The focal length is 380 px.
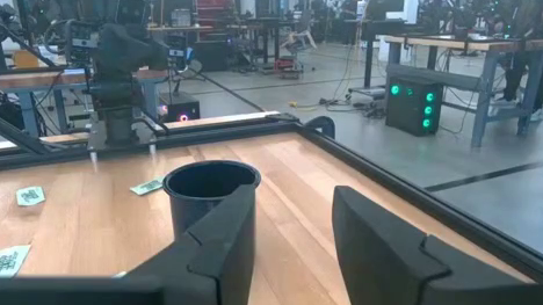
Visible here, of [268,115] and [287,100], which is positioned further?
[287,100]

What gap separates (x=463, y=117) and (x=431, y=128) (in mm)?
534

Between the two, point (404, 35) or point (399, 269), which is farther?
point (404, 35)

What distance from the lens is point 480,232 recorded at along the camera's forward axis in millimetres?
434

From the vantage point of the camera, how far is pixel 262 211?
1.667ft

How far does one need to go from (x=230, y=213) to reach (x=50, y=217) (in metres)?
0.503

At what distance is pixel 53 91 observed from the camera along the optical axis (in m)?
1.868

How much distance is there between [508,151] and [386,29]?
1.790m

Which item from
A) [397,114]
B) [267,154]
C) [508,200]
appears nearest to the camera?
[267,154]

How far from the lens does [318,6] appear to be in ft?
17.016

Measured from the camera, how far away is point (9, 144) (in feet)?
2.314

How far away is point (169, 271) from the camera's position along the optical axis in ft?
0.198

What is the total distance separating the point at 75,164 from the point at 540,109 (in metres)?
4.768

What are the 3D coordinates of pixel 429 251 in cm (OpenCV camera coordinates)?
(2.8, 1.7, 6.7)

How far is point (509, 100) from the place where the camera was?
3859 mm

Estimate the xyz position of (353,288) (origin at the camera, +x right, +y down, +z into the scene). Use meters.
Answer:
(0.019, 0.032, 0.090)

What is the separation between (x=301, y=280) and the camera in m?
0.377

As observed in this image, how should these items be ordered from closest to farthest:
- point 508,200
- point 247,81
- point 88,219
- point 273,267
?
1. point 273,267
2. point 88,219
3. point 508,200
4. point 247,81

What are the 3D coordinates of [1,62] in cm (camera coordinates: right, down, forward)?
(-137.7, -46.1, 184.9)

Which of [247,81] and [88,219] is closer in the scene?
[88,219]

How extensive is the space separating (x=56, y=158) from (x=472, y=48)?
323.1 cm

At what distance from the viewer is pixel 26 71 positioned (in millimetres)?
1789

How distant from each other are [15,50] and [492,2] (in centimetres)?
391.1
